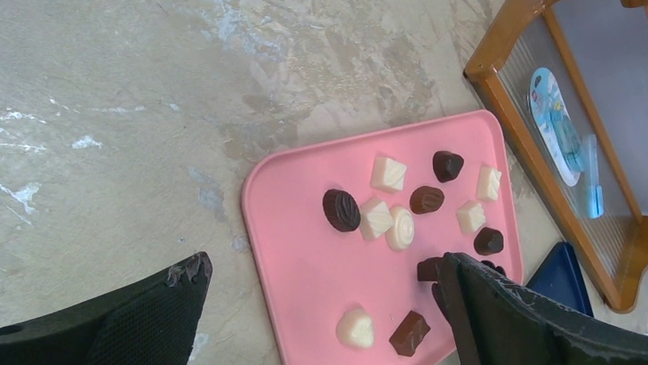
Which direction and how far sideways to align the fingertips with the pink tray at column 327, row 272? 1.2 cm to the left.
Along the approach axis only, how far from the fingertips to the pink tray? 7.5 cm.
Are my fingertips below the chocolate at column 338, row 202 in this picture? Yes.
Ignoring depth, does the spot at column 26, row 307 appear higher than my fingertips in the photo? No.
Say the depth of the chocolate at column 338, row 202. 28.9 cm.
